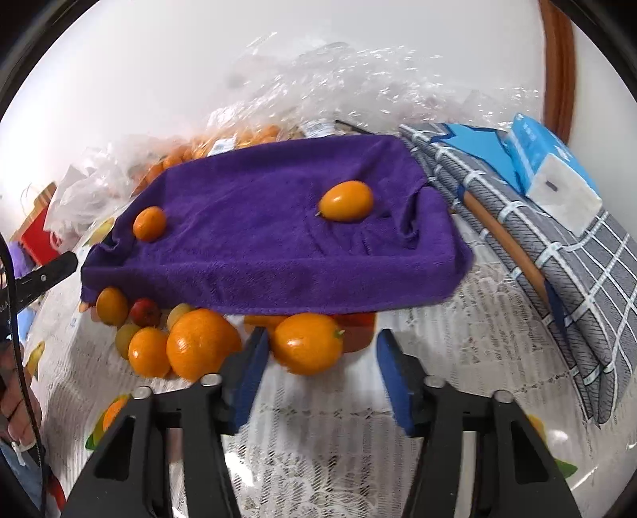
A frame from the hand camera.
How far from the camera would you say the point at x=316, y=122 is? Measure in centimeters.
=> In camera coordinates, the point at x=316, y=122 has a depth of 30.0 centimetres.
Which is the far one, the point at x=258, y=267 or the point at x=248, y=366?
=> When the point at x=258, y=267 and the point at x=248, y=366 are compared by camera distance, the farther is the point at x=258, y=267.
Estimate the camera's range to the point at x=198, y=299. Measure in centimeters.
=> The distance from the camera to the point at x=198, y=299 is 14.7 centimetres.
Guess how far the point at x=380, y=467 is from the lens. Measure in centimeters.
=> The distance from the camera to the point at x=380, y=467 is 8.6 centimetres.
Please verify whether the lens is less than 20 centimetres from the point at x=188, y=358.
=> Yes
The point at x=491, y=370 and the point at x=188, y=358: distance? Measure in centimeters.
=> The actual distance between the point at x=491, y=370 and the point at x=188, y=358 is close to 16.2 centimetres.
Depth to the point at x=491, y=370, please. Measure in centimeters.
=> Relative to the camera, the point at x=491, y=370 sits at a depth of 10.6 centimetres.
